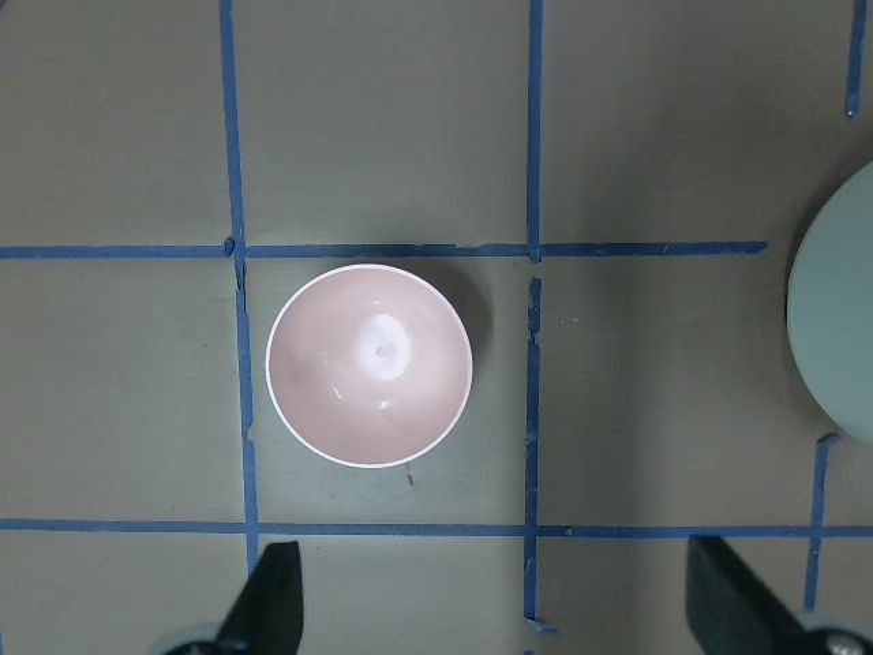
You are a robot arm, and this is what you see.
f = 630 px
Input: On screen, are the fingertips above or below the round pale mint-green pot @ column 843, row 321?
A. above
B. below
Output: B
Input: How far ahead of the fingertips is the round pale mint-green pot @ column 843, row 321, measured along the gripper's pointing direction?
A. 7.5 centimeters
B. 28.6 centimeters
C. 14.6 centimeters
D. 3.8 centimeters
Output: B
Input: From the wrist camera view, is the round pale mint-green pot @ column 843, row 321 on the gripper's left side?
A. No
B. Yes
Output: A
